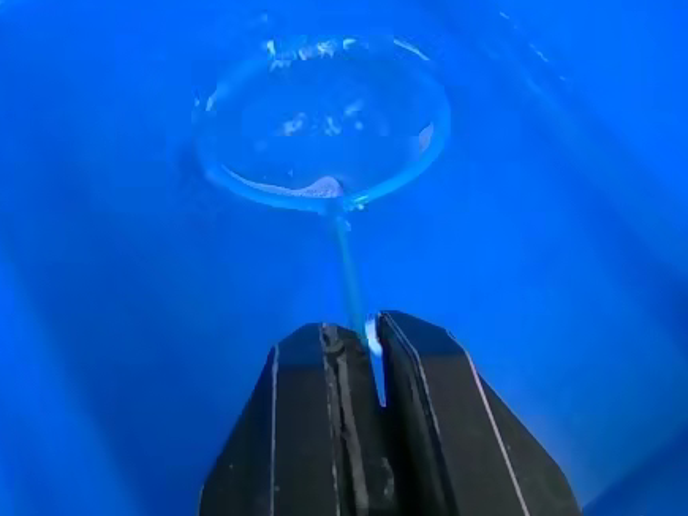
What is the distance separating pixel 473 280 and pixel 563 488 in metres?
0.112

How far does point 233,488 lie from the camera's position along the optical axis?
0.195ft

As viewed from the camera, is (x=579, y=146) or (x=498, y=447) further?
(x=579, y=146)

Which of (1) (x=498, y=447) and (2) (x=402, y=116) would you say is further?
(2) (x=402, y=116)

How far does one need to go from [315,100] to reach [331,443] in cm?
14.4

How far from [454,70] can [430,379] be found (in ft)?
0.500

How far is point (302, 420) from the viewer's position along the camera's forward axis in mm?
64

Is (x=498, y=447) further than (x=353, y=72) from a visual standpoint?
No

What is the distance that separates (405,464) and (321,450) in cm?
1.1

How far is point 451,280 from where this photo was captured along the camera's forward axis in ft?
0.556

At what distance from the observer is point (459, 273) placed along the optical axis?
17.1cm

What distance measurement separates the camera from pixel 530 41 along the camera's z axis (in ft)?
0.669

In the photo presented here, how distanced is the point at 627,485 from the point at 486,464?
0.379 feet

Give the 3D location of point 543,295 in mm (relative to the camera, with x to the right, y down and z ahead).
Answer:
(55, 10, 175)

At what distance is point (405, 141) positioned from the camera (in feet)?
0.609

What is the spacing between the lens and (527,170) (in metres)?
0.189

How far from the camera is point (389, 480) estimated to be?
0.063m

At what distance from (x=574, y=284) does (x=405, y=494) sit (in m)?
0.130

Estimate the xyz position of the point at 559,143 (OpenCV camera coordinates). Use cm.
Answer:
(6.6, -3.5, 19.4)

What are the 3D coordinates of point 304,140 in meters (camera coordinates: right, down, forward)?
(-0.012, -0.034, 0.183)

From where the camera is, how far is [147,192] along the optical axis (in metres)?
0.174
